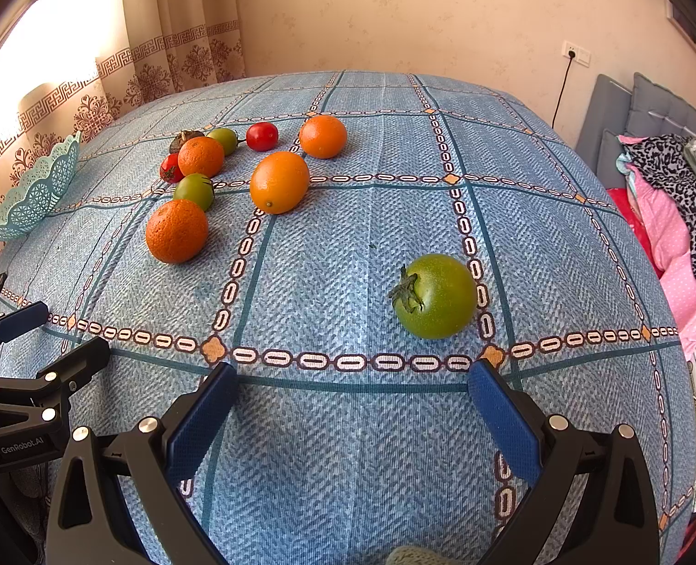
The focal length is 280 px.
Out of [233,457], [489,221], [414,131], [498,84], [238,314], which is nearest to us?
[233,457]

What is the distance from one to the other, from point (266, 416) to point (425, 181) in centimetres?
17.3

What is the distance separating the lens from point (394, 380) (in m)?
0.109

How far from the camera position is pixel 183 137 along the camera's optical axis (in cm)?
21.5

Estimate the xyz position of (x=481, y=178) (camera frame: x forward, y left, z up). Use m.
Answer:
(0.184, -0.099, 0.078)

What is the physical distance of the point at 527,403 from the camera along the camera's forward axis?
7.0cm

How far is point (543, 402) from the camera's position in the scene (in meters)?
0.093

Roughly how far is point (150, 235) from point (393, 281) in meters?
0.136

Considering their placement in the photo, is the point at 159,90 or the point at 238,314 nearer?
the point at 238,314

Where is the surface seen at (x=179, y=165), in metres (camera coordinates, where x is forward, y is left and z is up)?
(0.184, 0.135, 0.094)

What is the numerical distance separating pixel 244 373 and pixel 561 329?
0.153 m

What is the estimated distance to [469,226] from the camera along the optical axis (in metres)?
0.157

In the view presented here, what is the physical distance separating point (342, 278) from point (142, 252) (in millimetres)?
141

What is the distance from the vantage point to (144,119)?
32.7 cm

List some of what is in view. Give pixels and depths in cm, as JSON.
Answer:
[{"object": "mandarins", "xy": [177, 231], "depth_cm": 13.2}, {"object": "tablecloth", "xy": [355, 431], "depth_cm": 9.8}]

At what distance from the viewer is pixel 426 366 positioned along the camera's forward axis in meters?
0.112

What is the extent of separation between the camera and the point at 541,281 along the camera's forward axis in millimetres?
129

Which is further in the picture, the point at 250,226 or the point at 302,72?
the point at 302,72
